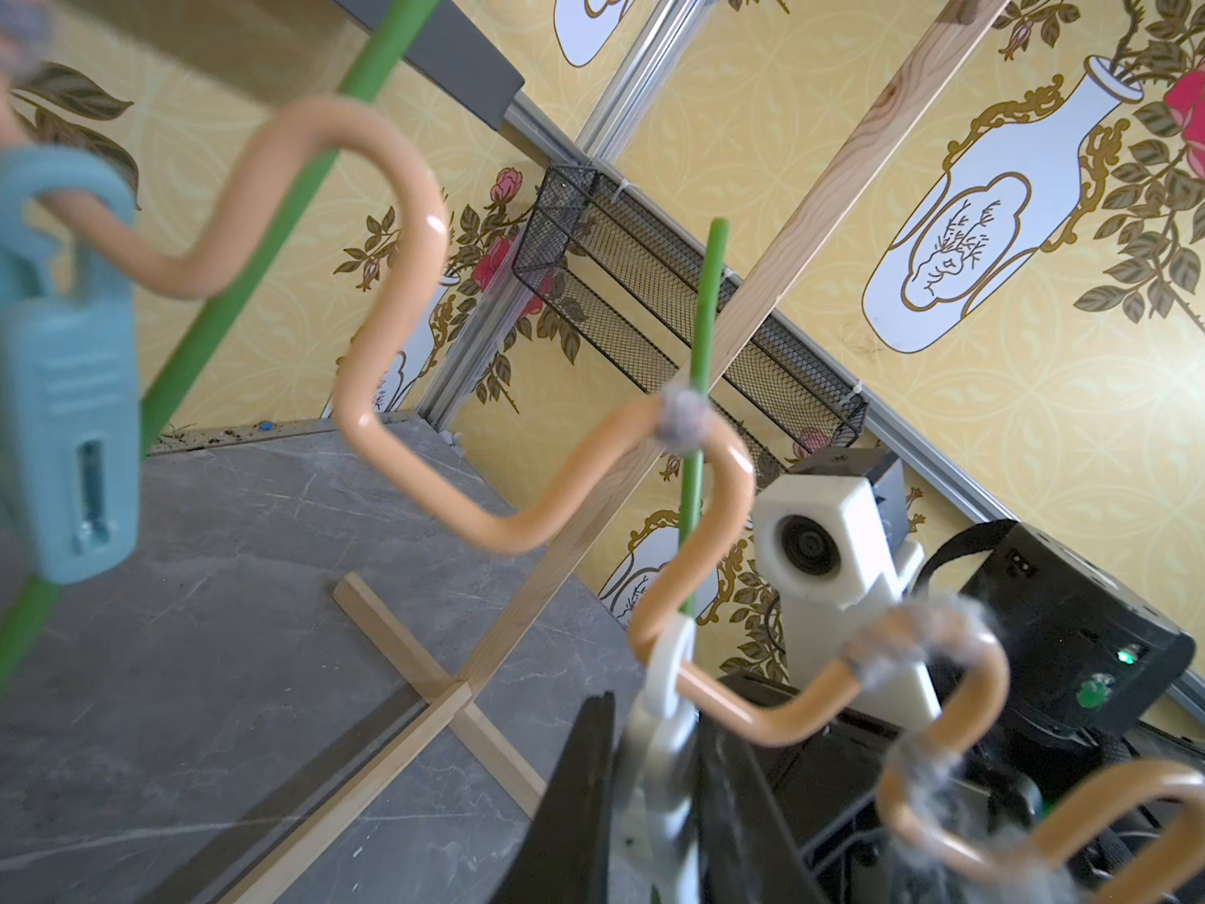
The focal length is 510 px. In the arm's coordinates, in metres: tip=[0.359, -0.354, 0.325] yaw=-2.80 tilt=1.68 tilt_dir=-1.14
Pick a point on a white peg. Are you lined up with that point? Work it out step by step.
White peg: pixel (658, 795)
Spot straight below the gripper: (646, 726)
Error right in the picture ≈ -0.002 m
Error up in the picture ≈ -0.016 m
Picture right, in the arm's axes = (cos(yaw), sin(yaw)) = (cos(-2.80), sin(-2.80)) = (-0.942, -0.335)
Picture up, in the arm's axes = (-sin(yaw), cos(yaw)) = (0.335, -0.942)
Move = error right × picture right + error up × picture up = -0.002 × (-0.942, -0.335) + (-0.016) × (0.335, -0.942) = (-0.003, 0.016) m
New position = tip + move = (0.359, -0.354) + (-0.003, 0.016) = (0.356, -0.338) m
Distance to move = √((-0.003)² + 0.016²) = 0.016 m
Lined up (within 0.02 m)? 0.016 < 0.02, so yes
